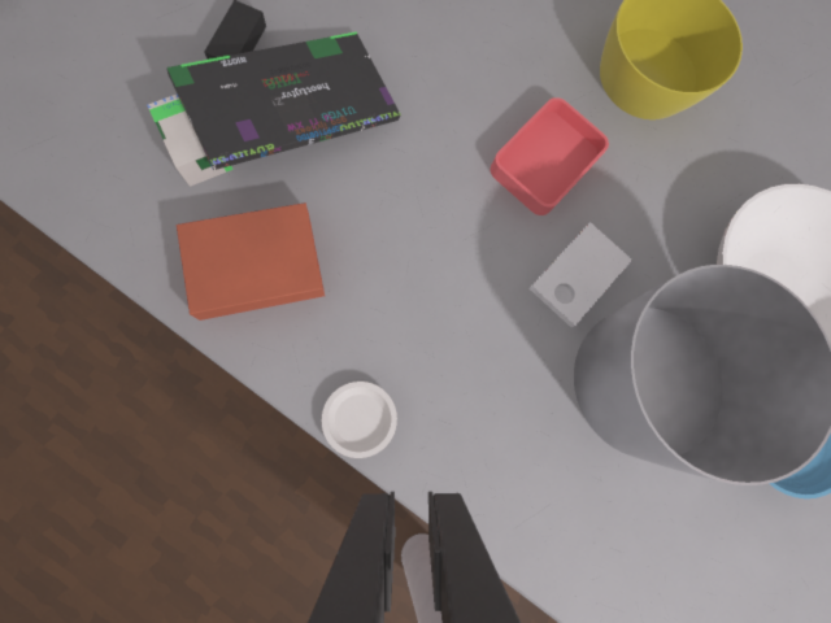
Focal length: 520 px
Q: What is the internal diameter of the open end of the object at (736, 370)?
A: 5.2in.
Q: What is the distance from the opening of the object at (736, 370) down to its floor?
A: 3.8in.
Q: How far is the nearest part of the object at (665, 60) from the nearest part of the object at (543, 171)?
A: 1.5in.
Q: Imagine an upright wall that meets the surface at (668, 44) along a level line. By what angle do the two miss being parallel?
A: 88°.
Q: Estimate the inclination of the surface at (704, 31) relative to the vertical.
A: 11°.
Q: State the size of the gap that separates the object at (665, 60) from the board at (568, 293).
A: 4.4in.
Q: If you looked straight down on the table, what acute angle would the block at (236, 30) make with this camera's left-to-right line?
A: 68°.
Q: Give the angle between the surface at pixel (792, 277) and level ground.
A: 0°.
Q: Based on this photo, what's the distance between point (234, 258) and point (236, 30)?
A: 7.8in.
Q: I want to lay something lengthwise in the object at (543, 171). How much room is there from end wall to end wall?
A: 3.3in.
